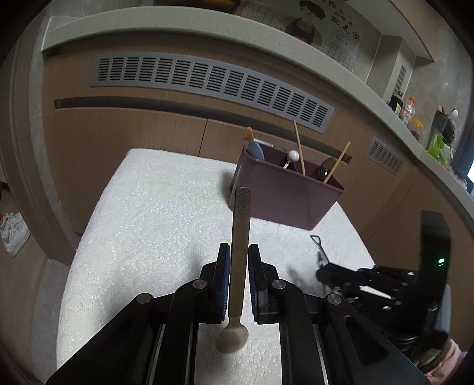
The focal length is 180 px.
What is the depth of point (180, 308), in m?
0.062
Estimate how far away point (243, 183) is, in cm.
27.4
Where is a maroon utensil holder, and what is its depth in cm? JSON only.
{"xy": [285, 197], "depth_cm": 28.4}
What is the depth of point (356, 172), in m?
0.520
